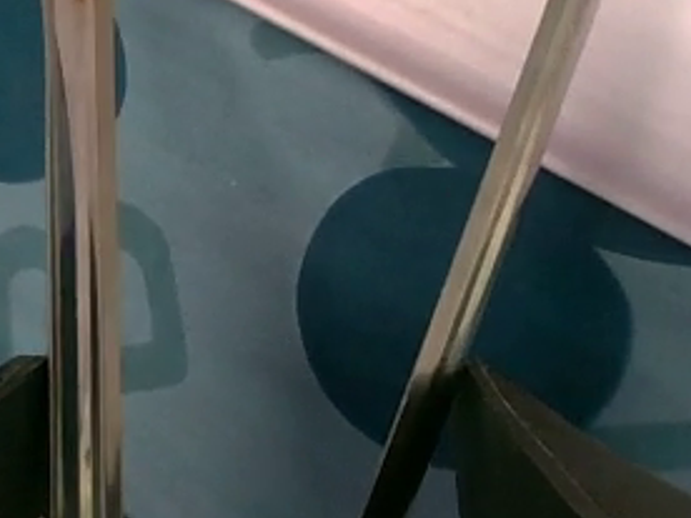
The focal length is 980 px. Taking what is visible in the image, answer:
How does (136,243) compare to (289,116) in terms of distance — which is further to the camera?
(136,243)

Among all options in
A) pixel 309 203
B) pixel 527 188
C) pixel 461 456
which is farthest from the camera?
pixel 309 203

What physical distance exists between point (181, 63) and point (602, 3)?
8.9 cm

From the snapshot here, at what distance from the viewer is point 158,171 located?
0.23 m

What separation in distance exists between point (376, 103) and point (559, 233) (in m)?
0.05

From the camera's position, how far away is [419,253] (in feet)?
0.69

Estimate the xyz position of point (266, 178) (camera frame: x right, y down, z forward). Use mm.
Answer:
(-18, -18, 218)

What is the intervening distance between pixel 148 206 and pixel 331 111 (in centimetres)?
5.2

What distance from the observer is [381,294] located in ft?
0.71

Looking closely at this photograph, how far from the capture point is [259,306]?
22.6 cm

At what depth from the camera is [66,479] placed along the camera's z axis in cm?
13.4

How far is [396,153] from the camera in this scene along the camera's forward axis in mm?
205

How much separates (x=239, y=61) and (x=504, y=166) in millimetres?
62

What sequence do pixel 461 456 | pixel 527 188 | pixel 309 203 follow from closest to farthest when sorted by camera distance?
pixel 461 456, pixel 527 188, pixel 309 203

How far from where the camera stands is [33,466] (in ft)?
0.44

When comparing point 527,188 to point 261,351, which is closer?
point 527,188

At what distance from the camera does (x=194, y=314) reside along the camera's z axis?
23.1 cm

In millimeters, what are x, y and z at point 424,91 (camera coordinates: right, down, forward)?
(16, -34, 201)

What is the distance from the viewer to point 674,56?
19.4 cm

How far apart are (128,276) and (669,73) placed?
0.419 feet

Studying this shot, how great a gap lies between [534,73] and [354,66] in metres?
0.04

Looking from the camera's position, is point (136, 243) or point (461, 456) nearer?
point (461, 456)

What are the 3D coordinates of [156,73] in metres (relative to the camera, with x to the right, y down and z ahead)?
(-0.043, -0.041, 0.218)
